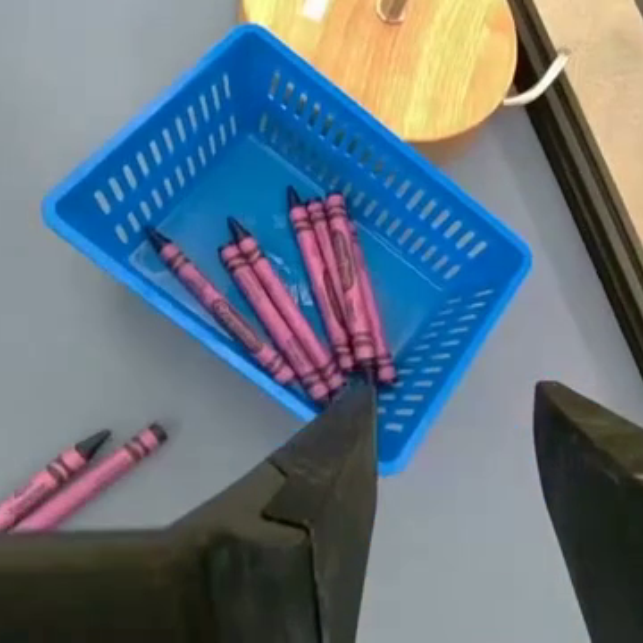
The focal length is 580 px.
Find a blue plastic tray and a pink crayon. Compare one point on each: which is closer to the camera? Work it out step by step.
Blue plastic tray: pixel (250, 131), depth ~ 27.4 cm
Pink crayon: pixel (195, 283), depth ~ 24.6 cm
Depths: 24.6 < 27.4
Closer: pink crayon
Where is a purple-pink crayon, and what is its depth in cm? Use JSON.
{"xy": [231, 256], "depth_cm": 25.2}
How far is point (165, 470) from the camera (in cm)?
23.5
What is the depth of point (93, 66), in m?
0.265
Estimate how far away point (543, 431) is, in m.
0.100
